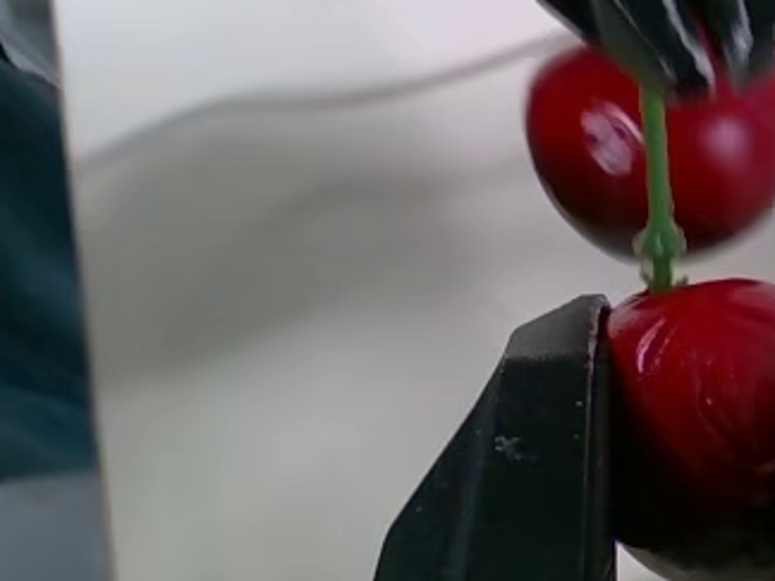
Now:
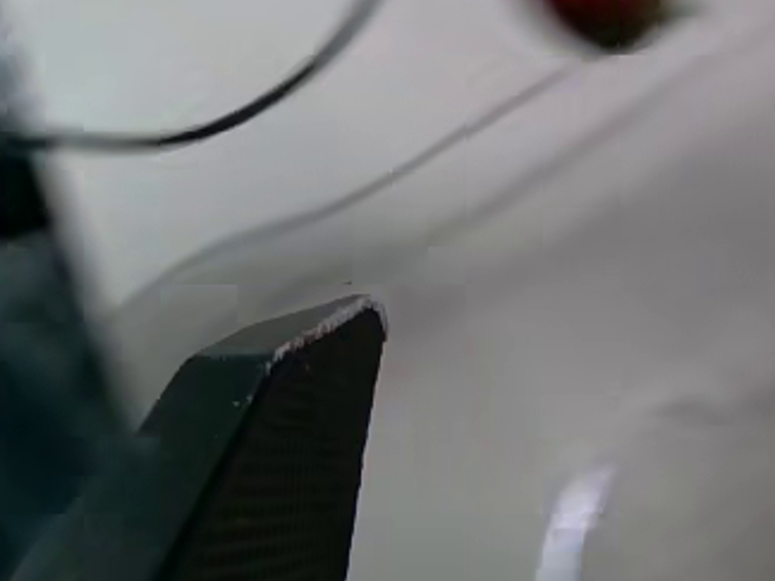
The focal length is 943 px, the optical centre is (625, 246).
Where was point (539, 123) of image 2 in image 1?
hidden
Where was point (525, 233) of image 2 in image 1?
hidden
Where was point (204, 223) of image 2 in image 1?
[194, 75]
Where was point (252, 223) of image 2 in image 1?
[247, 90]
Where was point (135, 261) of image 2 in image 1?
[108, 101]
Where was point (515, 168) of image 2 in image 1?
hidden
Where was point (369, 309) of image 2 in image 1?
on the gripper
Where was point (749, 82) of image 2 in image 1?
out of view
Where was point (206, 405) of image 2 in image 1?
on the gripper
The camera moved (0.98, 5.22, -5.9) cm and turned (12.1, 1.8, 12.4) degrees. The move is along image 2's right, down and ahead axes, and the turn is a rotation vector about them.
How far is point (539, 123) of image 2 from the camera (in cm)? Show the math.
In image 1: hidden, so can't triangulate
Depth ~ 36.8 cm
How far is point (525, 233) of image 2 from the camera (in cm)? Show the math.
In image 1: hidden, so can't triangulate
Depth ~ 33.6 cm
